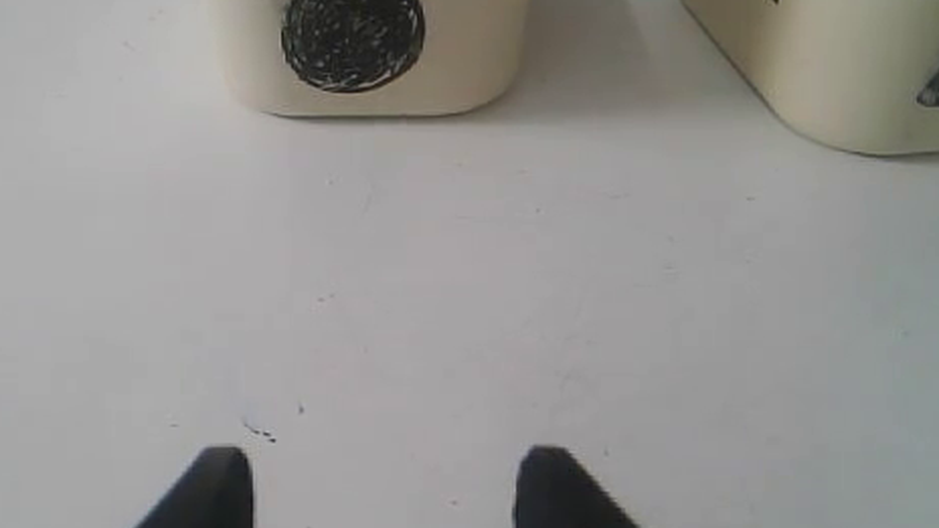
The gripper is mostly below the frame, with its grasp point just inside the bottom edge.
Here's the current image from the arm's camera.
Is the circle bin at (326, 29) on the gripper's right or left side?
Easy: left.
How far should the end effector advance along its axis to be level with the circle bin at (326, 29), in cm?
Still 36.7 centimetres.
